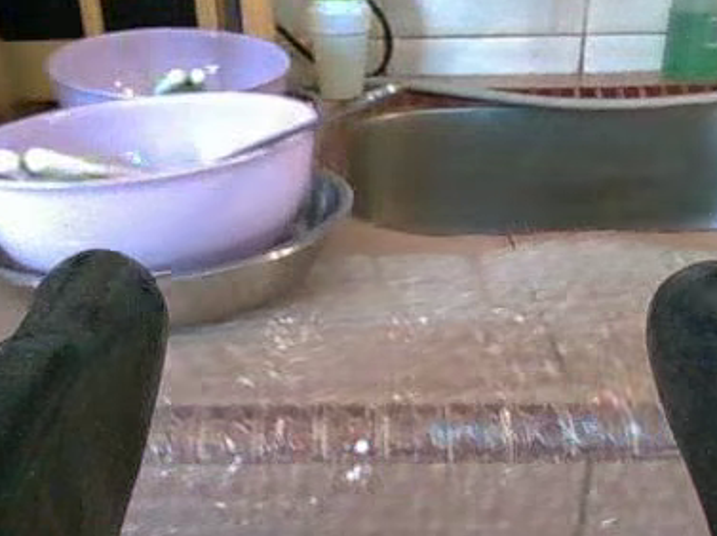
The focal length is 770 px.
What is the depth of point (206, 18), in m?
0.569
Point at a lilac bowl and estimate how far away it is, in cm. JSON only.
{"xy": [107, 67], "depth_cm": 49.0}
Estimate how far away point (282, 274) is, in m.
0.302
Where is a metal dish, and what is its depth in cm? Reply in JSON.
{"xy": [208, 295], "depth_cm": 29.0}
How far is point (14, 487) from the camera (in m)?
0.062
